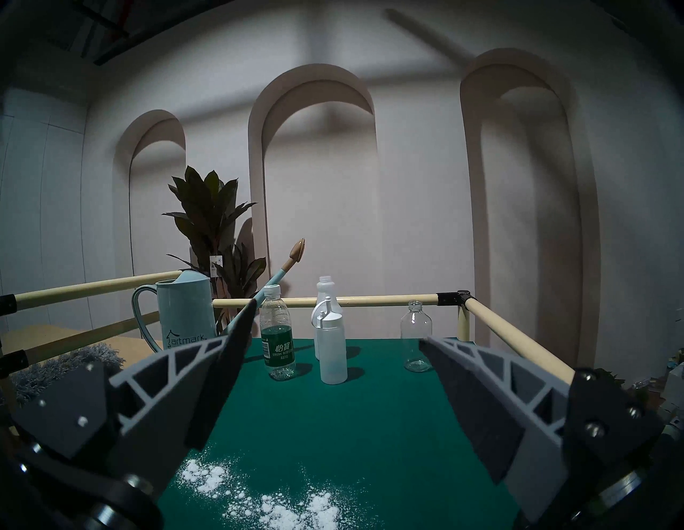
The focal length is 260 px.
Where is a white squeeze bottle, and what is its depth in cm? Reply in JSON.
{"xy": [329, 324], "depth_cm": 46.5}
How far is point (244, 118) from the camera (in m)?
1.582
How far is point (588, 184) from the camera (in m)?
1.300
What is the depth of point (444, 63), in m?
1.357
